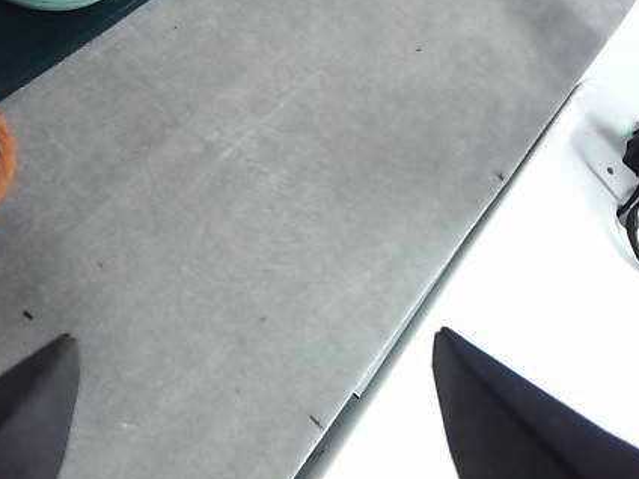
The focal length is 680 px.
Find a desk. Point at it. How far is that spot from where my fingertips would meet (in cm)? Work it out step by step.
Where the fingertips would meet: at (264, 350), depth ~ 12.3 cm
Desk: at (264, 157), depth ~ 41.8 cm
Forward = object depth - fingertip depth = 41.8 - 12.3 = 29.5 cm
Right of the fingertips ~ 0.3 cm
Down from the fingertips ~ -4.7 cm
Total distance = sqrt(forward**2 + right**2 + down**2) = sqrt(29.5**2 + 0.3**2 + (-4.7)**2) = 29.9 cm
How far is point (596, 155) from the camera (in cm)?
51.0
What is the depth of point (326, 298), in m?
0.395
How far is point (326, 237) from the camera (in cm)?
41.1
